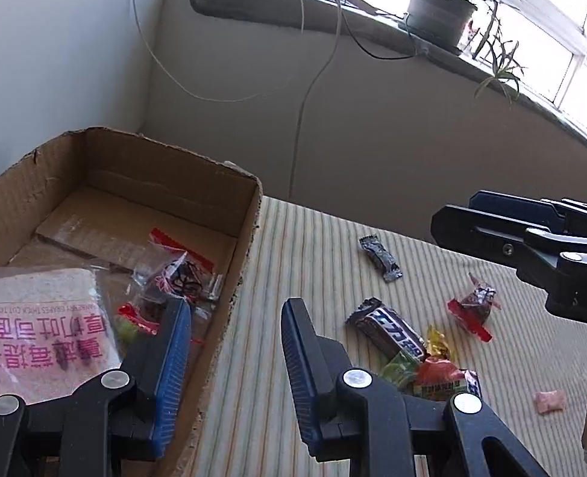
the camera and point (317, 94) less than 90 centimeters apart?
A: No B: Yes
B
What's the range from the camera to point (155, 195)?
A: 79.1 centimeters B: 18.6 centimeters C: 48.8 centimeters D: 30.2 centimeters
D
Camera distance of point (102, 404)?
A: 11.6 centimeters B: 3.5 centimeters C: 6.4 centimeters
C
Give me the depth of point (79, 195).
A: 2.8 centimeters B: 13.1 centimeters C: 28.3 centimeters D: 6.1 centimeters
C
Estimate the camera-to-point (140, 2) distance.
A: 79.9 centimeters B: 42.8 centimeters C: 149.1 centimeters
B
